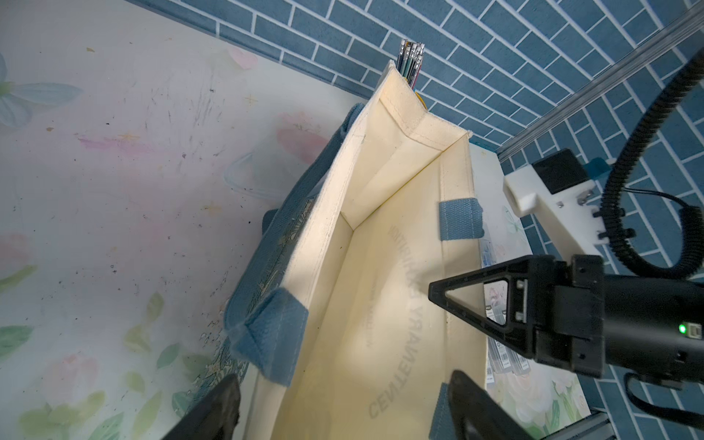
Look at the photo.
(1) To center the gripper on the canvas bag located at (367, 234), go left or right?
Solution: right
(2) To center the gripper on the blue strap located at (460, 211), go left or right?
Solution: right
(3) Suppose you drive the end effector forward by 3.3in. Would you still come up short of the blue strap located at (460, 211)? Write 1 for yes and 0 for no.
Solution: 1
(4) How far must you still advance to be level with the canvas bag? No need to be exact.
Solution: around 10in
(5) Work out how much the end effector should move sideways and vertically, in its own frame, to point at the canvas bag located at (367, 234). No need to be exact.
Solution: right by 1in, down by 3in
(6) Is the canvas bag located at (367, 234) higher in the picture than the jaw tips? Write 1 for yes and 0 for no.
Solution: 1
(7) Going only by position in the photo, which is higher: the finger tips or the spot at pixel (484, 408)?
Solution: the finger tips
